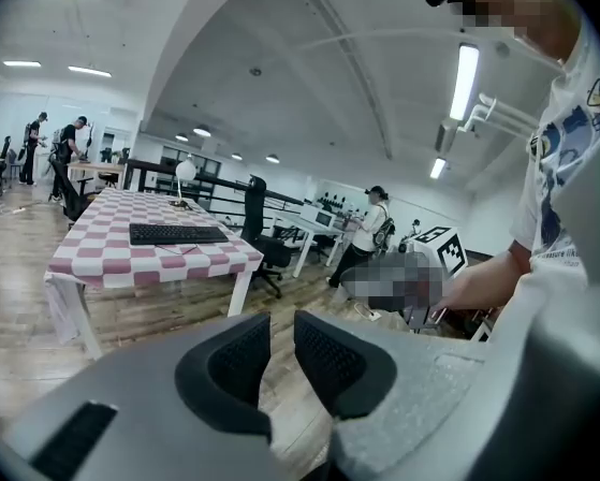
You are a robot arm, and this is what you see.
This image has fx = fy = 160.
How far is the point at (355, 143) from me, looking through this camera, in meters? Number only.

4.836

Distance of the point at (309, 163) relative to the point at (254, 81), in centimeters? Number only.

391.7

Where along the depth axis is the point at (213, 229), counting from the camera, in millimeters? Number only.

789

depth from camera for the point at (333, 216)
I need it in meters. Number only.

2.386

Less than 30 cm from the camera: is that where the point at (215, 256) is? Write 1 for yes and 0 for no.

0

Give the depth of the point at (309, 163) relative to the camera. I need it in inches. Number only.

245.6

